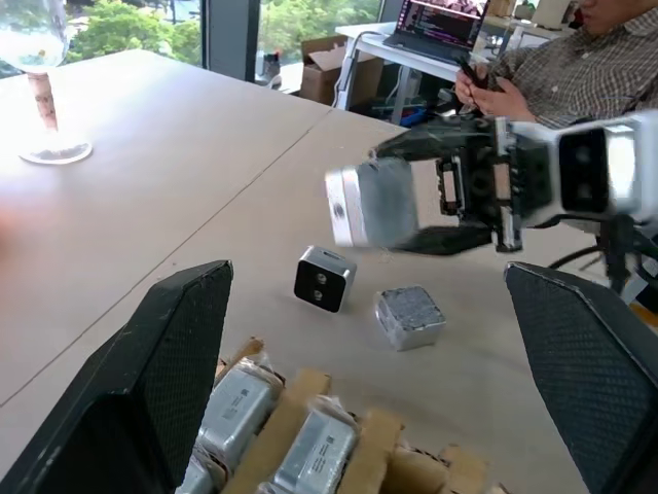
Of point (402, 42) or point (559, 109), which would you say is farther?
point (402, 42)

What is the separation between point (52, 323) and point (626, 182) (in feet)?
1.073

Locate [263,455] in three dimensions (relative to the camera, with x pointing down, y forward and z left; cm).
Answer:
(9.4, 18.2, 3.0)

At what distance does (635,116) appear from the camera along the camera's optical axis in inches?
6.85

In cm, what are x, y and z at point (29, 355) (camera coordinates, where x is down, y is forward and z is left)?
(6.4, 23.4, 17.8)

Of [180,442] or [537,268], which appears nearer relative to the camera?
[180,442]

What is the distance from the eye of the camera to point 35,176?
0.377m

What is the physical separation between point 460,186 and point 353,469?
154mm

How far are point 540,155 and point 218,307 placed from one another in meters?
0.185

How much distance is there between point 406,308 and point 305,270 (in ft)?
0.262

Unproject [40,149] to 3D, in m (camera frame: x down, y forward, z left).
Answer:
(-0.101, 0.406, 0.297)

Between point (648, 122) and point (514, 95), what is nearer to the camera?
point (648, 122)

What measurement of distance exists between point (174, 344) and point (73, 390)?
1.5cm

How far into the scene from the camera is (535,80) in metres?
0.972

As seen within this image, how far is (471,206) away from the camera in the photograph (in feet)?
0.733

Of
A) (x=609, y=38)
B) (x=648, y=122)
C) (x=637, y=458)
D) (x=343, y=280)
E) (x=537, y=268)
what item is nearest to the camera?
(x=637, y=458)

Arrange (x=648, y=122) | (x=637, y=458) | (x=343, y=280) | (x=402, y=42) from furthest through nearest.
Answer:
(x=402, y=42) > (x=343, y=280) > (x=648, y=122) > (x=637, y=458)

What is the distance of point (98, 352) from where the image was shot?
63mm

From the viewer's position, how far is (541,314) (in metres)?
0.085

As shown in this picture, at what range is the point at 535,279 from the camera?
0.087 meters

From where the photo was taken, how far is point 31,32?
0.340 m

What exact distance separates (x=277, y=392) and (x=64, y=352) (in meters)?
0.136

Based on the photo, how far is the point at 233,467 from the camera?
180 millimetres
